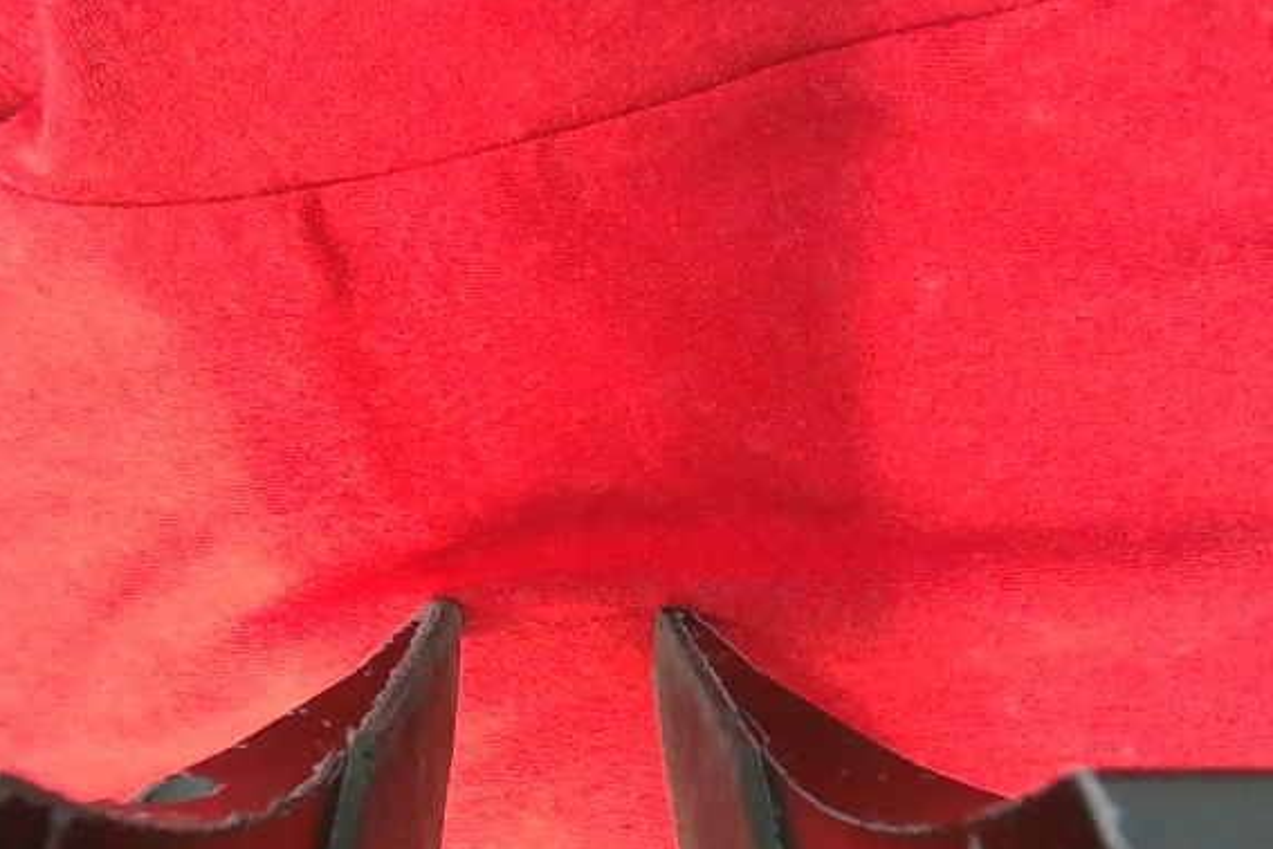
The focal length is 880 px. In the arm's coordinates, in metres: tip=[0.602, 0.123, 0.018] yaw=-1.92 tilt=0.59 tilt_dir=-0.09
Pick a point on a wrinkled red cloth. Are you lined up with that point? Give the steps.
Wrinkled red cloth: pixel (807, 299)
Spot straight below the gripper: (554, 617)
Offset right in the image ~ 0.038 m
Offset up in the image ~ 0.053 m
Image right, in the arm's axes = (cos(yaw), sin(yaw)) = (cos(-1.92), sin(-1.92)) = (-0.342, -0.940)
Image up, in the arm's axes = (-sin(yaw), cos(yaw)) = (0.940, -0.342)
Move = offset right * image right + offset up * image up = 0.038 * (-0.342, -0.940) + 0.053 * (0.940, -0.342) = (0.037, -0.054) m
Goal = tip + move = (0.602, 0.123) + (0.037, -0.054) = (0.639, 0.069) m
Distance to move = sqrt(0.037**2 + (-0.054)**2) = 0.065 m
Lined up (within 0.02 m)? 0.065 >= 0.02, so no
